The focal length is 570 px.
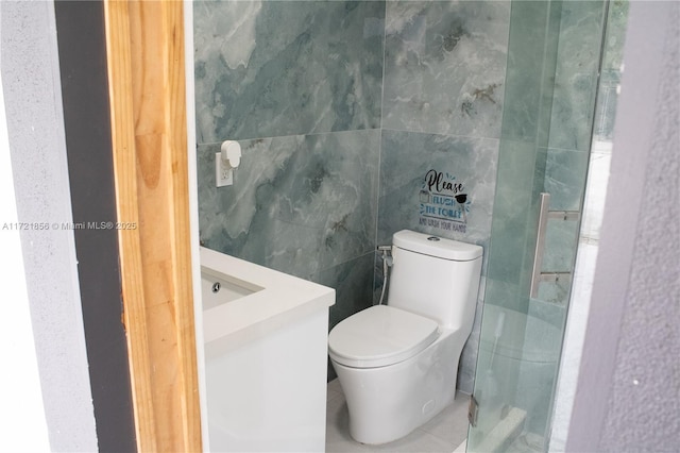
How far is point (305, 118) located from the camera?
239cm

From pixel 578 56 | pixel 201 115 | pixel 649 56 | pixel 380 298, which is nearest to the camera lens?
pixel 649 56

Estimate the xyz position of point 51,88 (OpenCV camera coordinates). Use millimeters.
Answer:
(-338, -161, 669)

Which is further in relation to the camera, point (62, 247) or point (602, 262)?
point (62, 247)

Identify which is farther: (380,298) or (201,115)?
(380,298)

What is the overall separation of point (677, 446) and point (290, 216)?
210 cm

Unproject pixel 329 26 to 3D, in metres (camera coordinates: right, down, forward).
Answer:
(-0.04, -0.85, 2.42)

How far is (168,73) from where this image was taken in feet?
2.39

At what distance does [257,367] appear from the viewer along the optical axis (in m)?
1.46

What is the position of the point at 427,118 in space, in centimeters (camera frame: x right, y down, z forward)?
(41, -50, 264)

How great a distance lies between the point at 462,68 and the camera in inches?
98.3

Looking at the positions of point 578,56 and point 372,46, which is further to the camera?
point 372,46

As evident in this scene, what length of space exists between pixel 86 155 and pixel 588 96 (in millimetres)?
1098

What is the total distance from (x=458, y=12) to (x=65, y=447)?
224cm

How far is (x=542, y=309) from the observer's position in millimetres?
1479

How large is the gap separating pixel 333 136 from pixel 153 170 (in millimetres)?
1844

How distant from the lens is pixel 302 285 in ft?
5.31

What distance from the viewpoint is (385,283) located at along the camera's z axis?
2.80 m

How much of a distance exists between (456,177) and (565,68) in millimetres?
1148

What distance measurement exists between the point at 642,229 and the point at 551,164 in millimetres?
1196

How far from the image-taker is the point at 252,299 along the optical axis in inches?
59.8

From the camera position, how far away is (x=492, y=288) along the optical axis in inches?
68.5

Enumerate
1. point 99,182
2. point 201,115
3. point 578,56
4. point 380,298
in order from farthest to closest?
point 380,298 → point 201,115 → point 578,56 → point 99,182
